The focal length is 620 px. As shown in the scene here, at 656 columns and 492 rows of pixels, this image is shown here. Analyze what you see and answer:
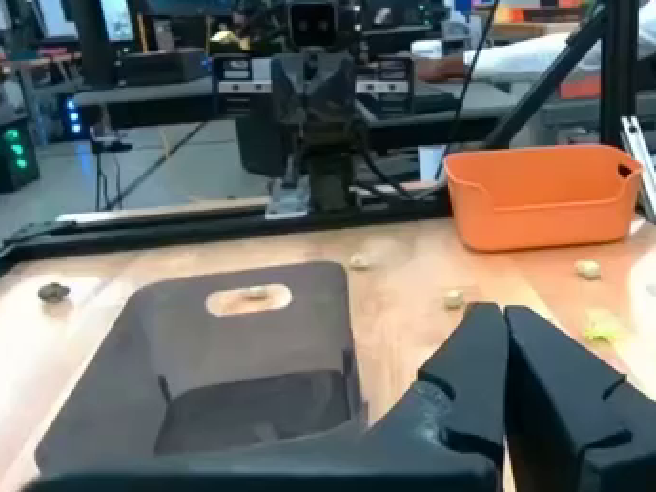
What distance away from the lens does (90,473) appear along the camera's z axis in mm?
39

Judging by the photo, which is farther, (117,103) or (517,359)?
(117,103)

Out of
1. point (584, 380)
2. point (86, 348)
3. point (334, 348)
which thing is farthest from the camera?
point (86, 348)

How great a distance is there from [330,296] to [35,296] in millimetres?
378

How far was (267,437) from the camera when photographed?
39.8 cm

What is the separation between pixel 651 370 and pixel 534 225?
0.243 metres

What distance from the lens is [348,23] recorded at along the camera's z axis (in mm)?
595

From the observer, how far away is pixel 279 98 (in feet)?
1.887

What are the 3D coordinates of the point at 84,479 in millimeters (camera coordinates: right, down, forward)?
(-14, 14, 39)

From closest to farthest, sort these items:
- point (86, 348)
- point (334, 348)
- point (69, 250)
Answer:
point (334, 348)
point (86, 348)
point (69, 250)

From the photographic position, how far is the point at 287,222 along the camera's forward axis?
76.9 cm

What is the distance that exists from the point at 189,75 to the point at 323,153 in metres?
0.520

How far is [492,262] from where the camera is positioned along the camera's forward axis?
61.5cm

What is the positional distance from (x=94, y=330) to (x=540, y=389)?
56.0 cm

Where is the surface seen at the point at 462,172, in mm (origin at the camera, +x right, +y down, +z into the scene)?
(163, -89, 731)

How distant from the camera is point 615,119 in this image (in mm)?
723

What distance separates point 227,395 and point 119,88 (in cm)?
85.4

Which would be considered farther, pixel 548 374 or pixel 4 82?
pixel 4 82

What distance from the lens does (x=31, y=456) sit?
16.59 inches

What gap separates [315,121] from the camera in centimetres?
57.4

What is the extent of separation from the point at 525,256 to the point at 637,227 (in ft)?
0.505

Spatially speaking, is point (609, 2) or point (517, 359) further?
point (609, 2)

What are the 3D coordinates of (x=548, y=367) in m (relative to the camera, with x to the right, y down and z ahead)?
(0.028, 0.016, 0.076)
